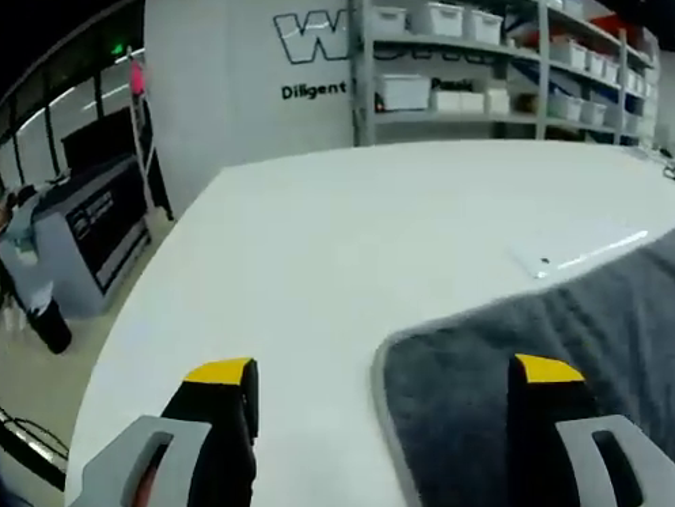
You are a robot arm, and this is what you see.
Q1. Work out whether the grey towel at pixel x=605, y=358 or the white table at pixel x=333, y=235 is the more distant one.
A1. The white table, it's more distant.

